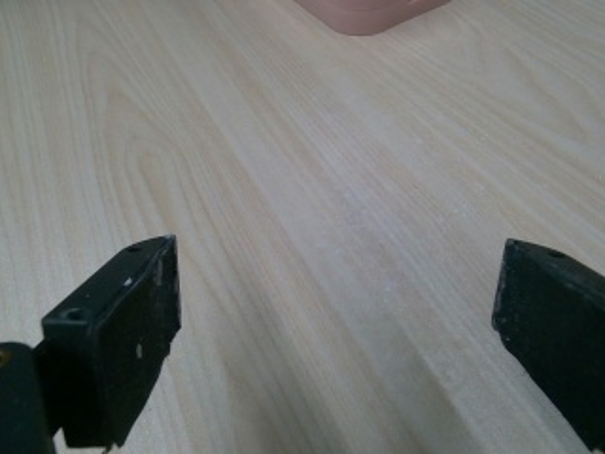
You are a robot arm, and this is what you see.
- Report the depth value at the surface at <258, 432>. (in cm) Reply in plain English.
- The depth of the surface at <258, 432> is 11.8 cm.
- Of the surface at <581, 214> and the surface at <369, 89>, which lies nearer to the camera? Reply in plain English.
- The surface at <581, 214> and the surface at <369, 89> differ in depth, and the closer of them is the surface at <581, 214>.
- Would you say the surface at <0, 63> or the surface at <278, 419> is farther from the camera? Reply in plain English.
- Ranking the surface at <0, 63> and the surface at <278, 419> by depth, the farther comes out as the surface at <0, 63>.
